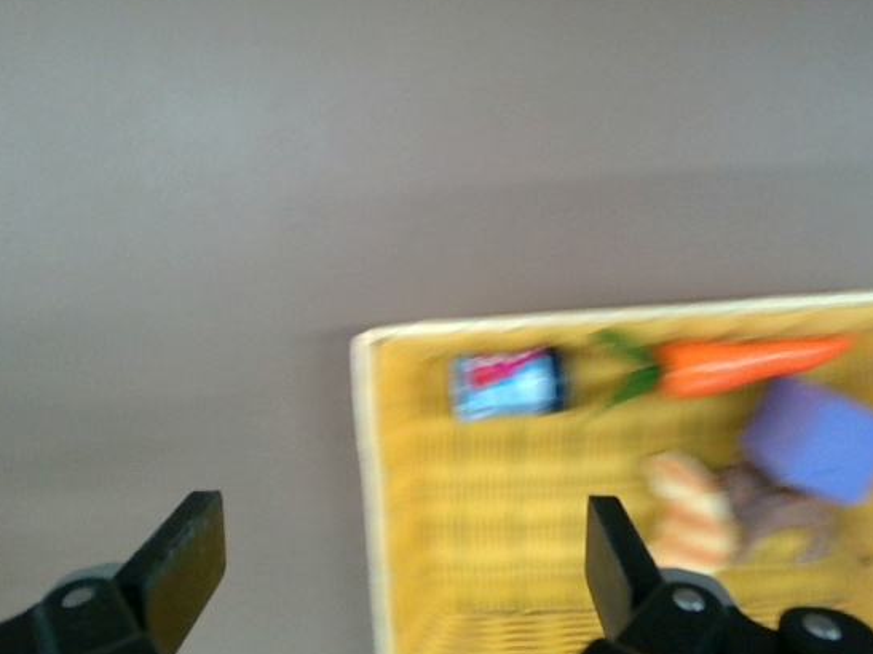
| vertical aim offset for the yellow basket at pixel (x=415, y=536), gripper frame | 166 mm down. |
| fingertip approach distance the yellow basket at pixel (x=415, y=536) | 287 mm. |
